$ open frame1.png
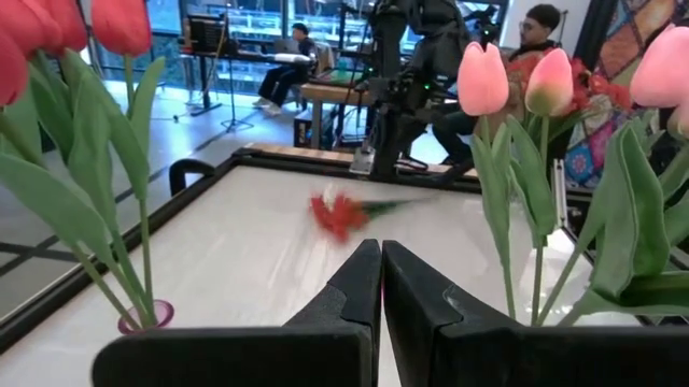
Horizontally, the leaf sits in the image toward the right.
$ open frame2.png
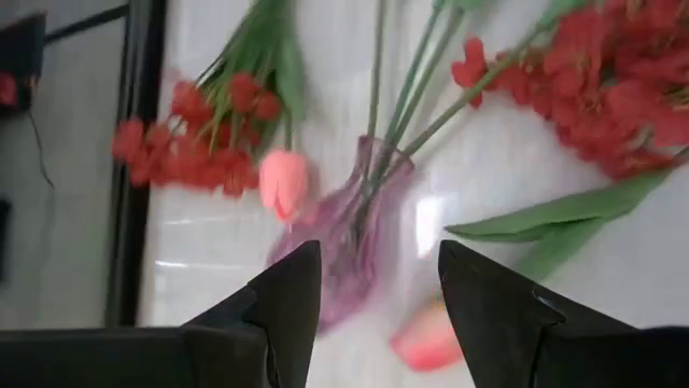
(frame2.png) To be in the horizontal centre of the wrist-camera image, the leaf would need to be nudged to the left.
